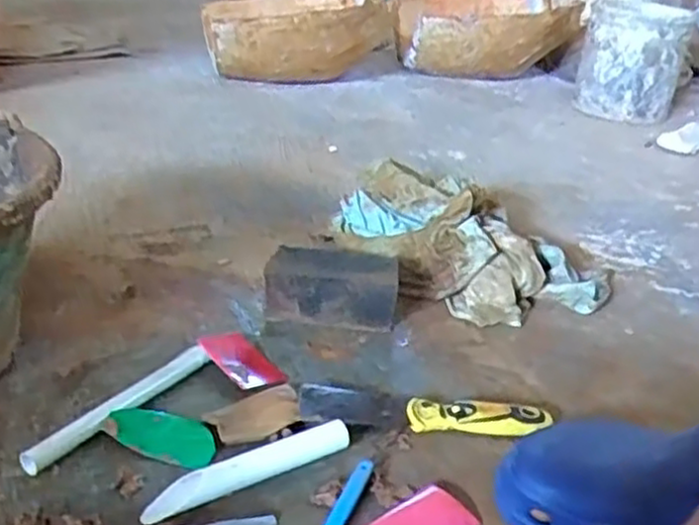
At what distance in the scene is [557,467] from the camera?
0.471 m

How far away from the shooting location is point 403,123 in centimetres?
119.3

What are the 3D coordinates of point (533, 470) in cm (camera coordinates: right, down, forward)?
(11.8, 13.3, 47.3)

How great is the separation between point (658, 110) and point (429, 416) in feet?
2.952

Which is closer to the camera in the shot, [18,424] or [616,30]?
[18,424]

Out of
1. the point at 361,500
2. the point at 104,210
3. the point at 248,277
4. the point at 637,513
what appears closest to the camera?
the point at 637,513

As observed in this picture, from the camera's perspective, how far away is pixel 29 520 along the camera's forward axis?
1.451 feet

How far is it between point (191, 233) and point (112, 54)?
0.835 m

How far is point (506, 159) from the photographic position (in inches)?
41.92

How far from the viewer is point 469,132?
3.686 feet

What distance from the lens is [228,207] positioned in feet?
2.815

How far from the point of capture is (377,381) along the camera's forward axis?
60.6 cm

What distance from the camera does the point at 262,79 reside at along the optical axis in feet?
4.398

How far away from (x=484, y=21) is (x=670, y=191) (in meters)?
0.532

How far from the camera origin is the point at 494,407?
1.854 feet

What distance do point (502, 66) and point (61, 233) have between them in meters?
0.905

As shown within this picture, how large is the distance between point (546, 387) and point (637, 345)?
0.417 feet

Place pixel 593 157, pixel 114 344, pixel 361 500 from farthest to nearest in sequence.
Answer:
pixel 593 157 → pixel 114 344 → pixel 361 500

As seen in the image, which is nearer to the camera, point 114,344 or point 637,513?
point 637,513

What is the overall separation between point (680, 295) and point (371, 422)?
1.293 ft

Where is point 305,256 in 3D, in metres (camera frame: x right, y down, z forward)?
(-0.040, -0.006, 0.666)

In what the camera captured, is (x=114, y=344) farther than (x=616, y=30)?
No

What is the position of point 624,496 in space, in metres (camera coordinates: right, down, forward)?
(0.166, 0.142, 0.447)
